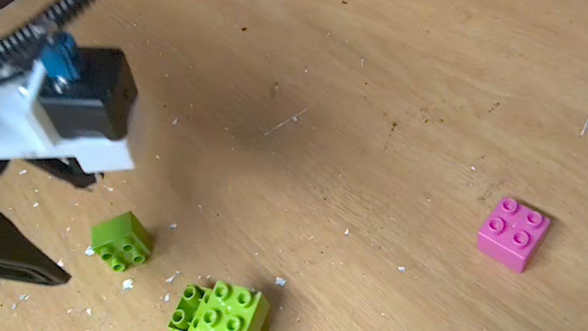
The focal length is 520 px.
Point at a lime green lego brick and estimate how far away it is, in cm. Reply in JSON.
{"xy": [121, 238], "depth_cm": 37.3}
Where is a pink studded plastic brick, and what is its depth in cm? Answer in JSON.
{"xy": [513, 231], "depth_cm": 31.9}
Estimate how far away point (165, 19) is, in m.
0.567
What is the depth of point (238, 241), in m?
0.383
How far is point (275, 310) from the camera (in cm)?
34.6
